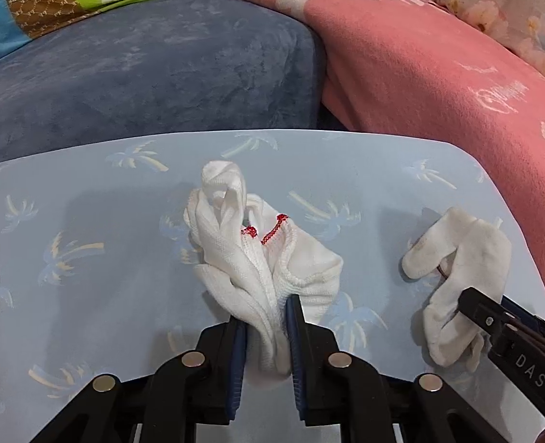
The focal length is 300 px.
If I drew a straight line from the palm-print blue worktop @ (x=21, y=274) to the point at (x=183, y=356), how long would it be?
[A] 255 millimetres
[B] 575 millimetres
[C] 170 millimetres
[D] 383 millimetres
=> [C] 170 millimetres
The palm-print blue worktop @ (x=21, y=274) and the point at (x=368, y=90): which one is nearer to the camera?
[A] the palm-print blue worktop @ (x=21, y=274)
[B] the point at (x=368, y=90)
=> [A] the palm-print blue worktop @ (x=21, y=274)
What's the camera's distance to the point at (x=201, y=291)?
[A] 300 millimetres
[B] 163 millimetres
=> [B] 163 millimetres
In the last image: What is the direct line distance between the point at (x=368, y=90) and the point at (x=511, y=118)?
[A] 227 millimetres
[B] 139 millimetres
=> [A] 227 millimetres
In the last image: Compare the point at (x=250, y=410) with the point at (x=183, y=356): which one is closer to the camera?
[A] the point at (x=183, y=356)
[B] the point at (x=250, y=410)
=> [A] the point at (x=183, y=356)
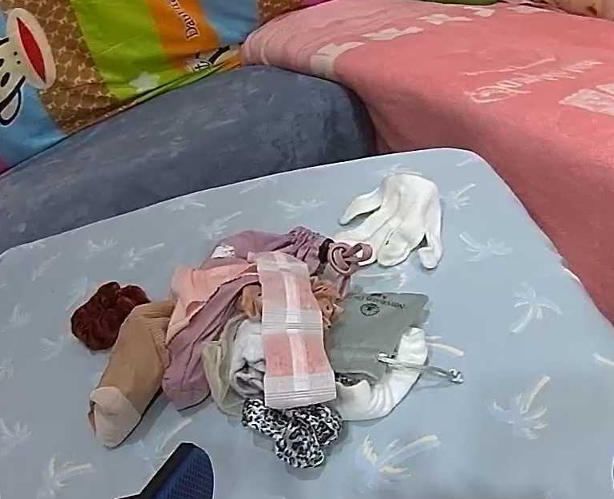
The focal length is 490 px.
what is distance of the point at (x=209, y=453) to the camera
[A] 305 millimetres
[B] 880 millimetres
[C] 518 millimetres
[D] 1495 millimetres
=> [A] 305 millimetres
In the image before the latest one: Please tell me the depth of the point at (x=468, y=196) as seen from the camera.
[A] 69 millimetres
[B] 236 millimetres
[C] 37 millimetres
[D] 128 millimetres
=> [B] 236 millimetres
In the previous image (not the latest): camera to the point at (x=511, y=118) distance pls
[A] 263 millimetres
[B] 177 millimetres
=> [A] 263 millimetres
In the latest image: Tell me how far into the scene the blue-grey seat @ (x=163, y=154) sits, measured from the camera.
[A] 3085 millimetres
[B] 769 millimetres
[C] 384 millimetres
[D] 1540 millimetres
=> [B] 769 millimetres
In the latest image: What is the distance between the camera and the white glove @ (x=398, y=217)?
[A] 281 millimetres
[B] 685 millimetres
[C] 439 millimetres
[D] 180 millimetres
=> [C] 439 millimetres
